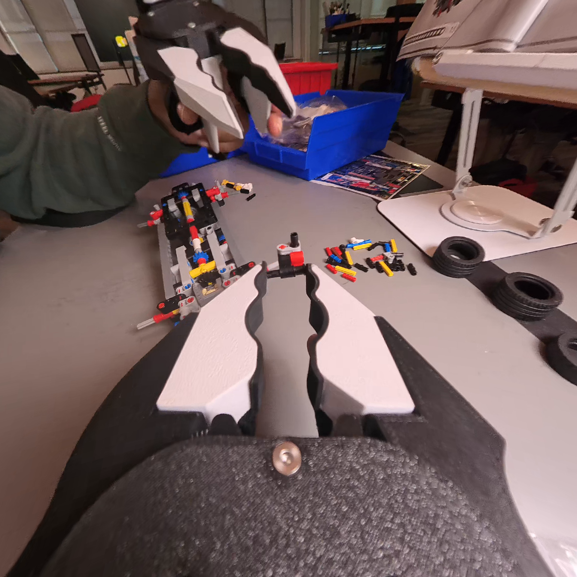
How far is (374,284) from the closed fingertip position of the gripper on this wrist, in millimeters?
137

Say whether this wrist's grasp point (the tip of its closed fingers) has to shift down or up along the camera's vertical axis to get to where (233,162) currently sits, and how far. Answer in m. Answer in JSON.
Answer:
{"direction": "up", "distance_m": 0.277}

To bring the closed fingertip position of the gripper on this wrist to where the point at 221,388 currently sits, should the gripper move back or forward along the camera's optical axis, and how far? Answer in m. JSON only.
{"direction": "back", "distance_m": 0.086}

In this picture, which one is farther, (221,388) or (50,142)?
(50,142)

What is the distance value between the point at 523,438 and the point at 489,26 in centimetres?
35.9

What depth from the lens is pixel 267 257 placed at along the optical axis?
0.296 meters

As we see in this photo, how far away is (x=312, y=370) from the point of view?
0.085 metres

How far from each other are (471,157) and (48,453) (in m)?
0.550

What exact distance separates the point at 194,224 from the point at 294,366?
0.182m

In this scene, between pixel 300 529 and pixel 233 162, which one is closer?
pixel 300 529

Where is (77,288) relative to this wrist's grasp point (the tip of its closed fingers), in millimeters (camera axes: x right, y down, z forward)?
(-236, 15, 117)

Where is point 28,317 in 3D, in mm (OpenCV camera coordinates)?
(-260, 29, 242)

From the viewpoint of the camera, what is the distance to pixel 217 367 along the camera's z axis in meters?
0.073

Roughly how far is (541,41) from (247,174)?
421mm

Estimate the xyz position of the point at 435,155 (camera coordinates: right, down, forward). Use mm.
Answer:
(1509, -1366, 2493)

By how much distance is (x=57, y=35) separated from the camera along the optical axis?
14.582 ft

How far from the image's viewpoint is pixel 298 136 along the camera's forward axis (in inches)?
18.27

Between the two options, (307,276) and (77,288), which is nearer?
(307,276)

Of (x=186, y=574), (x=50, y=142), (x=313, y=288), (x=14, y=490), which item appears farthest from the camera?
(x=50, y=142)

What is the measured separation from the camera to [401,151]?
1.848ft

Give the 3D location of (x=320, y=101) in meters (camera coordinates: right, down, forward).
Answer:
(0.072, -0.423, 0.548)

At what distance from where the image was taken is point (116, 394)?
0.066m

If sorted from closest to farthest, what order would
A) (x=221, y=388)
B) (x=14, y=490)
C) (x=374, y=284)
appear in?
(x=221, y=388) < (x=14, y=490) < (x=374, y=284)

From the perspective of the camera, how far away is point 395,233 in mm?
320

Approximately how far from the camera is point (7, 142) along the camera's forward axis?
28.6cm

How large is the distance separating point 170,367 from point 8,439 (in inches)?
7.67

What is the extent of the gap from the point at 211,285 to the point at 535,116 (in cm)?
185.0
